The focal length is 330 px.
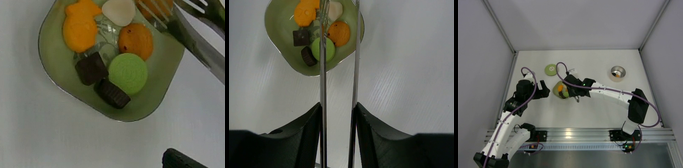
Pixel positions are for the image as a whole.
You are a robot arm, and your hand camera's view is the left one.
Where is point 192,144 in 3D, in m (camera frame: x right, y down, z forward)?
(0.092, 0.071, 0.397)

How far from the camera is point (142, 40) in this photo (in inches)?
14.53

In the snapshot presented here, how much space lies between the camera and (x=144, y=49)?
36.9 centimetres

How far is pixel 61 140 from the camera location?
0.33 meters

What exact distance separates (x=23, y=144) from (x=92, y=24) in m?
0.14

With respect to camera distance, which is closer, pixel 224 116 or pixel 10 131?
pixel 10 131

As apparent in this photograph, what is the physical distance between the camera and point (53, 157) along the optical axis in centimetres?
32.0

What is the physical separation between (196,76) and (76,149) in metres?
0.17

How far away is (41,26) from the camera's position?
30.5cm

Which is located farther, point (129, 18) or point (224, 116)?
point (224, 116)

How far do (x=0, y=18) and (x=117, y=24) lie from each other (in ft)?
0.40

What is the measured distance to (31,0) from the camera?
33.0cm

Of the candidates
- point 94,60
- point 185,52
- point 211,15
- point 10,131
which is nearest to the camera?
point 211,15

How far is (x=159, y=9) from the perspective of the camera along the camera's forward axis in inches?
11.69

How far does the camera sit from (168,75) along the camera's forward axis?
0.35 metres

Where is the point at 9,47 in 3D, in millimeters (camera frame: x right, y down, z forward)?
(-100, -36, 314)

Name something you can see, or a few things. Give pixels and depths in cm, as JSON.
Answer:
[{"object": "light green plate", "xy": [53, 51], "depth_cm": 32.6}, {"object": "green round", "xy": [127, 72], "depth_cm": 35.2}, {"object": "orange round", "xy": [136, 41], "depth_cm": 36.5}]

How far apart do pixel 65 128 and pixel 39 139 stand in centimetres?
2.8
